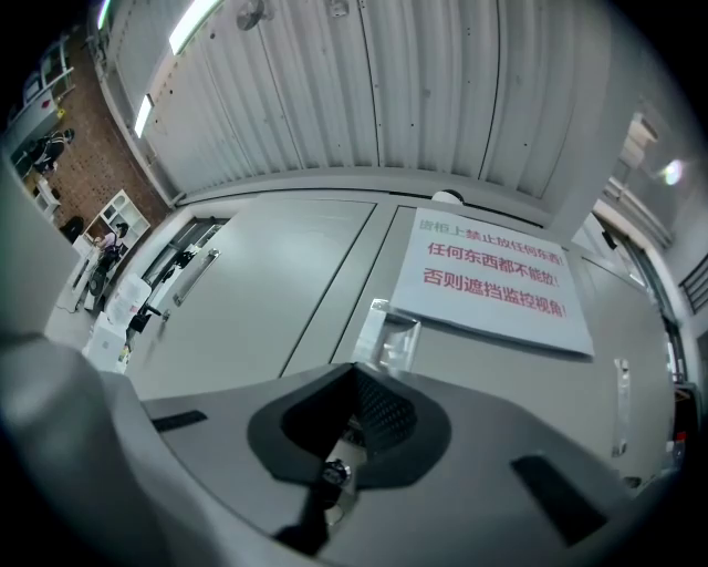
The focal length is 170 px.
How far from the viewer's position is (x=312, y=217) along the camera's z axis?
0.225 m

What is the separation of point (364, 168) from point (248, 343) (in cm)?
134.9

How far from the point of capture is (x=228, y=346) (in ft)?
0.428

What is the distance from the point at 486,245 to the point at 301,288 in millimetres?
200

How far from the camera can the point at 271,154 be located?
1290 millimetres

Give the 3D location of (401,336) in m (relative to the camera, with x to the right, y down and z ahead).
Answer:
(0.035, 0.039, 0.118)

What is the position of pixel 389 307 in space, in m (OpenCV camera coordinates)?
(0.029, 0.020, 0.132)

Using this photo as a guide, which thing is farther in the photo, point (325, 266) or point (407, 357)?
point (325, 266)

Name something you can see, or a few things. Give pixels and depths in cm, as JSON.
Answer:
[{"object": "handle", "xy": [393, 332], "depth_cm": 12.0}]

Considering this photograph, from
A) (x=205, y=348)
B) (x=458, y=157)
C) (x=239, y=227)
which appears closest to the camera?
(x=205, y=348)

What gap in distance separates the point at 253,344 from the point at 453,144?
1.320 meters

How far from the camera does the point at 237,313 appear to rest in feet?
0.492

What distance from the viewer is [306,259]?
17.8cm

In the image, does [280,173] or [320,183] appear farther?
[280,173]

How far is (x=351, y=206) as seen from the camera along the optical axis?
227mm

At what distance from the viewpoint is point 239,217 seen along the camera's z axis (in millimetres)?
279

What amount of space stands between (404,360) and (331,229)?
0.541 ft

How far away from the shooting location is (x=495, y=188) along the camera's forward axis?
31.30 inches
